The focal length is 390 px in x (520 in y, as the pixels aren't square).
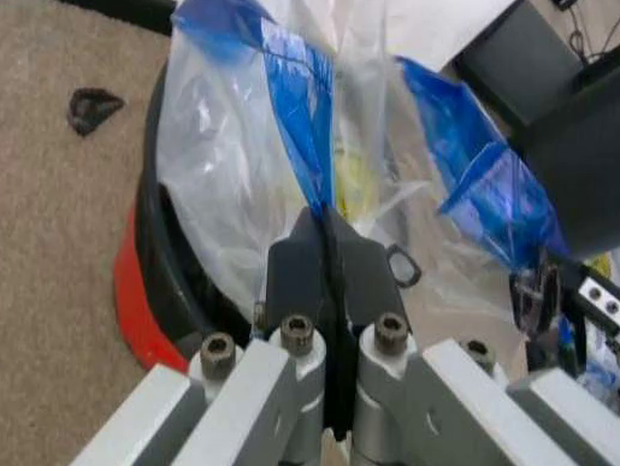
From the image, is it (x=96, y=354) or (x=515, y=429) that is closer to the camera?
(x=515, y=429)

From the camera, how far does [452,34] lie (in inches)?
27.39

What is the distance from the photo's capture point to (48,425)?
368 mm

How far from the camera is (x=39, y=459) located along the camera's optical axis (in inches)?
14.05

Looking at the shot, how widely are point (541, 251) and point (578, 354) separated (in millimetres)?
53

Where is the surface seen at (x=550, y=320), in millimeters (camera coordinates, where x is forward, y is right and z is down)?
(262, 155, 42)

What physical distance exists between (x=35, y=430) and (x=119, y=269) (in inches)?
5.44

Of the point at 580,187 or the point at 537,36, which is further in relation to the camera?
the point at 537,36

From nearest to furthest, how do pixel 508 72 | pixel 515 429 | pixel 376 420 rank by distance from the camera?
1. pixel 515 429
2. pixel 376 420
3. pixel 508 72

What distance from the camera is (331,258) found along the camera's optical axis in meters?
0.118

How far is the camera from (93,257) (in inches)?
17.07

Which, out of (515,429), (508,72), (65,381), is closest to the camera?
(515,429)

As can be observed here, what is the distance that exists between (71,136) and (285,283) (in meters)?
0.455

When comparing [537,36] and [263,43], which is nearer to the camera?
[263,43]

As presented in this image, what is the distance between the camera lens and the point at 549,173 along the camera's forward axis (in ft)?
2.433

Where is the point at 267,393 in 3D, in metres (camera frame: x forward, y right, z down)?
(0.072, -0.008, 0.022)

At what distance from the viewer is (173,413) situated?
0.071m

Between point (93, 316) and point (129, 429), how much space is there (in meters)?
0.412

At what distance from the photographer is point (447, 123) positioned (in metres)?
0.286

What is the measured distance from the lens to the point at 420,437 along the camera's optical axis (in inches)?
3.16

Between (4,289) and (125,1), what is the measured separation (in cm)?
31.0

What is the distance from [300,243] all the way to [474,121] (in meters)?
0.207

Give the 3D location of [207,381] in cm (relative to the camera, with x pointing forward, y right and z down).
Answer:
(8.5, -2.2, 2.4)
